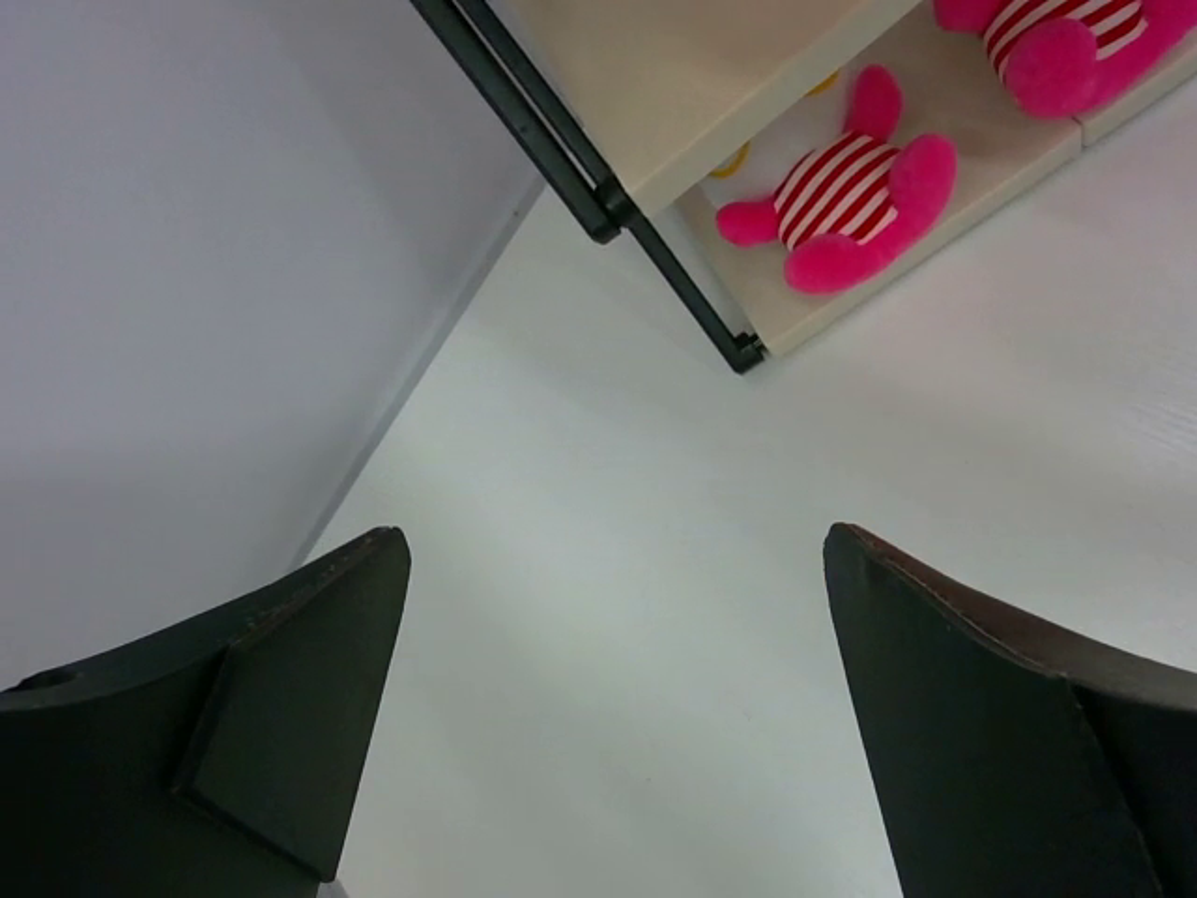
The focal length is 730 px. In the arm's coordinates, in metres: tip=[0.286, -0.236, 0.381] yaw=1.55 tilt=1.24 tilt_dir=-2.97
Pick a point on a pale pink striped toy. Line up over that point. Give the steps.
Pale pink striped toy: pixel (857, 197)
Spot straight below the gripper: (903, 639)
Gap right in the image ~ 0.020 m (as if seen from straight overhead; perspective puts the point's pixel left of the landing spot)
Gap up in the image ~ 0.248 m
Image right, in the arm's axes = (cos(yaw), sin(yaw)) = (cos(1.55), sin(1.55)) = (0.021, 1.000)
Image up, in the arm's axes = (-sin(yaw), cos(yaw)) = (-1.000, 0.021)
Move = gap right * image right + gap up * image up = 0.020 * (0.021, 1.000) + 0.248 * (-1.000, 0.021) = (-0.248, 0.025) m
Goal = tip + move = (0.286, -0.236) + (-0.248, 0.025) = (0.038, -0.211) m
Length of the move = sqrt((-0.248)**2 + 0.025**2) = 0.249 m
Lined up to begin with (within 0.02 m)? 0.249 >= 0.02, so no
